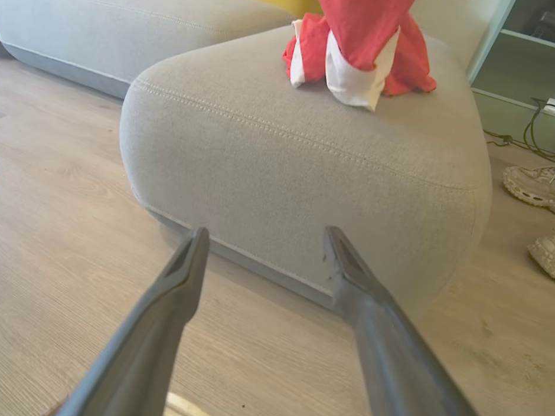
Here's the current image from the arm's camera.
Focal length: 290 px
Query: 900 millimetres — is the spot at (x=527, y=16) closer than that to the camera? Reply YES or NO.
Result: NO.
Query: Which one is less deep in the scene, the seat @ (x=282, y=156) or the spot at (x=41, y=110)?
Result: The seat @ (x=282, y=156).
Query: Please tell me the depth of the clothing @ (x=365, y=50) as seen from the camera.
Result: 31.1 centimetres.
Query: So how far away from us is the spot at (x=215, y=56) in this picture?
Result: 47.2 centimetres.
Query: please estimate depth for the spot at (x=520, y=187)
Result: 101.2 centimetres.
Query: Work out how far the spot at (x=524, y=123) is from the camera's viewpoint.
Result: 133.9 centimetres.
